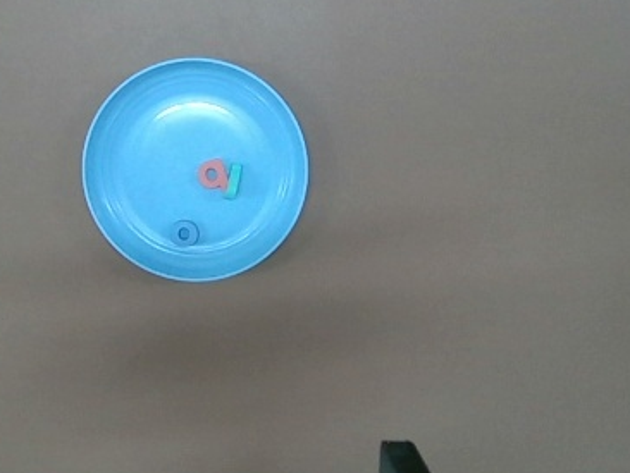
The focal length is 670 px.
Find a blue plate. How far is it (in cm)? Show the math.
Location: (197, 169)
Edge pixels: (83, 170), (307, 170)
Size in pixels = 307 - 83 = 224 px
Actual size ≈ 19.7 cm
Distance = focal length * actual size / size in pixels = 670 * 19.7 / 224 = 58.9 cm
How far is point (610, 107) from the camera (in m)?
0.600
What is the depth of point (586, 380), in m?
0.645
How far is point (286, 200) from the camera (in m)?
0.597
